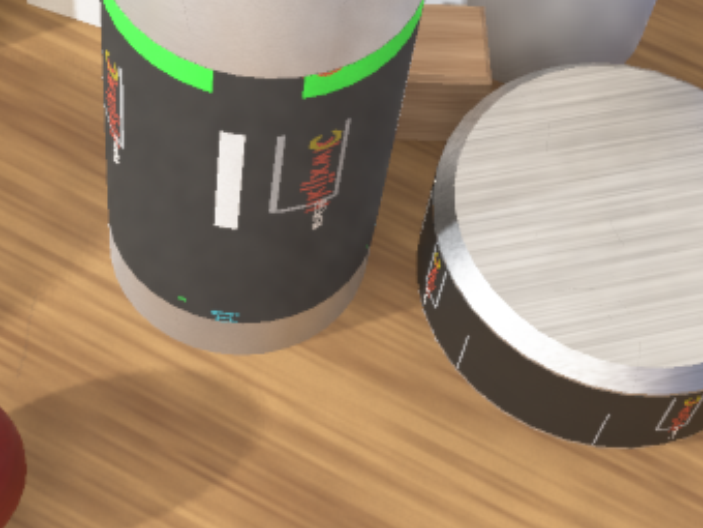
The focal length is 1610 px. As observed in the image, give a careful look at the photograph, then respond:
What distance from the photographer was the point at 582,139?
35.8 centimetres

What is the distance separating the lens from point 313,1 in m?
0.259

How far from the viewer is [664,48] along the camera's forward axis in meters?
0.420

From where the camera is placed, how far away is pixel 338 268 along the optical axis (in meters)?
0.344

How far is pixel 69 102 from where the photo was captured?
392mm

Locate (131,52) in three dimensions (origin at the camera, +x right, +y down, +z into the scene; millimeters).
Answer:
(-39, -37, 284)

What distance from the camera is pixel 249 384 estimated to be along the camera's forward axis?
0.358m

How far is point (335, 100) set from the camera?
0.935 ft

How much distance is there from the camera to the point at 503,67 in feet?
1.323

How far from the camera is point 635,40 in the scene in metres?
0.410
